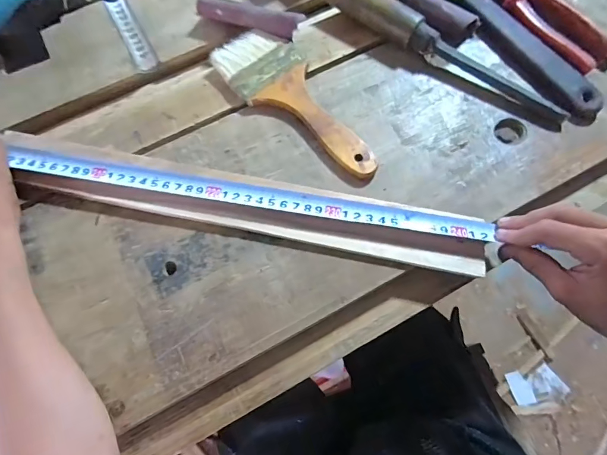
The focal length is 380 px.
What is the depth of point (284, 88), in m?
0.333
